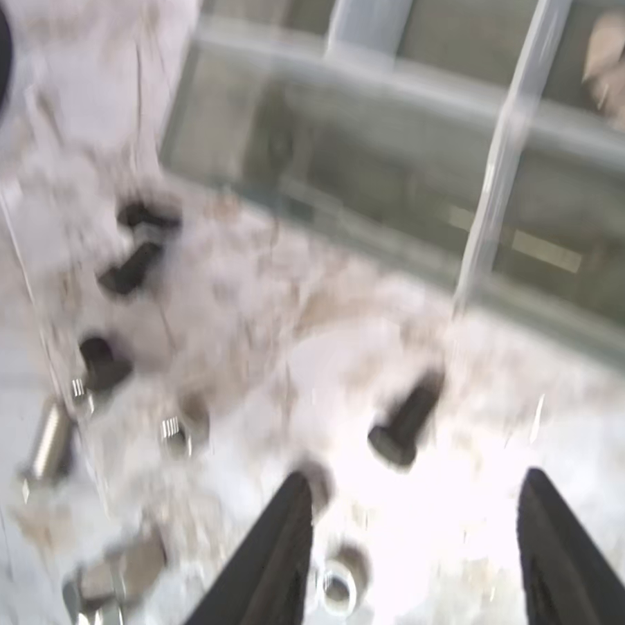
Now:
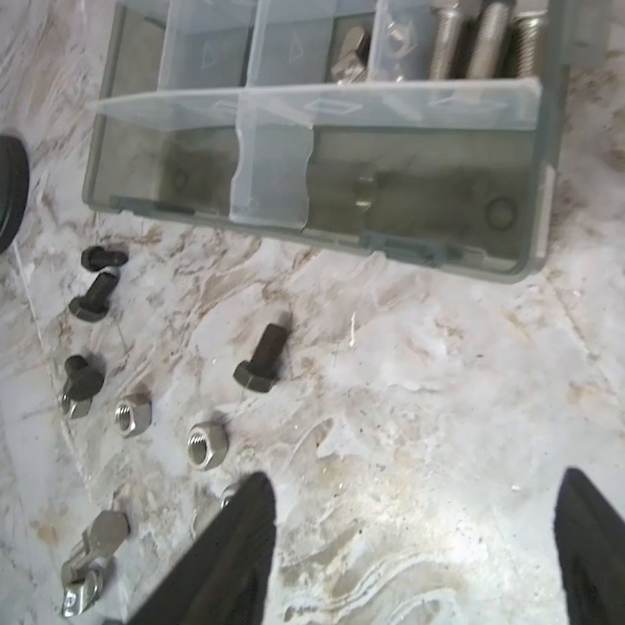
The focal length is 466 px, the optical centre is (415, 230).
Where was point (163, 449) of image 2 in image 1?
[225, 481]
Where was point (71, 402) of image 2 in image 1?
[88, 393]
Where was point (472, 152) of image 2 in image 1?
out of view
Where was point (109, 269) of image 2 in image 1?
[156, 238]
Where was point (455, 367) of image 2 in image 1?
out of view
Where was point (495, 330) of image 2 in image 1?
out of view
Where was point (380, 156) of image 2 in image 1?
[618, 211]
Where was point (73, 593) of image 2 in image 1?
[87, 620]
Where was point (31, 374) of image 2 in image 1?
[14, 333]
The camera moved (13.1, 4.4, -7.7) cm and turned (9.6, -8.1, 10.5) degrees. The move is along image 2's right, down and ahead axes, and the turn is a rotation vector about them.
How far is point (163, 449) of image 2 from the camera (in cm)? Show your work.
Same point in image 1: (225, 481)
Lens distortion: small, but non-square pixels can throw off triangulation
Estimated depth ≈ 31.5 cm
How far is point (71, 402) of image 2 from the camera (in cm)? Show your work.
Same point in image 1: (88, 393)
Lens distortion: small, but non-square pixels can throw off triangulation
Estimated depth ≈ 34.9 cm
